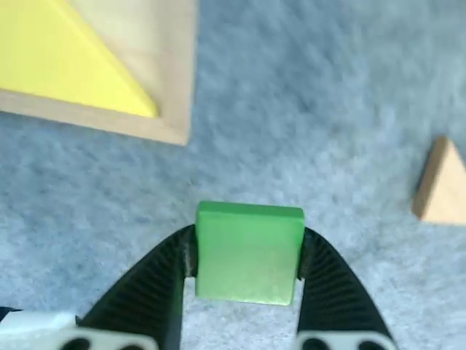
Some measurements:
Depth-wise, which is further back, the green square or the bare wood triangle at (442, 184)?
the bare wood triangle
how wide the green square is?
approximately 0.039 meters
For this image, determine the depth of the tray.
approximately 0.119 meters
